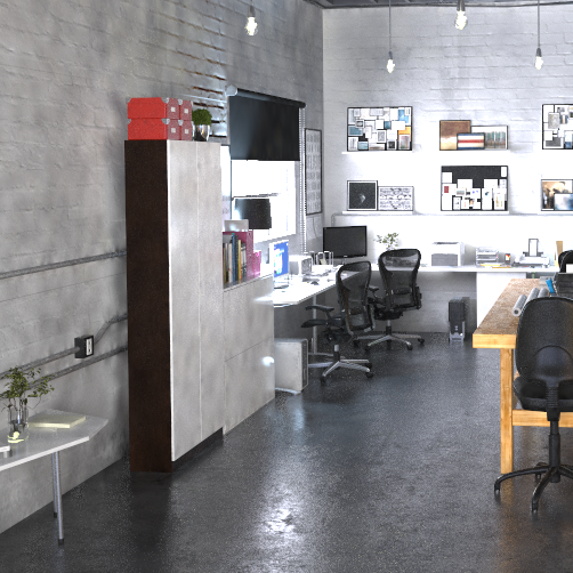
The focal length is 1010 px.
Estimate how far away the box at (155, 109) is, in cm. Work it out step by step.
Edges: (127, 108), (182, 108)
Actual size ≈ 34.2 cm
Size in the image = 182 − 127 = 55 px
Depth = focal length × actual size ÷ size in the image = 1010 × 34.2 ÷ 55 = 628.0 cm
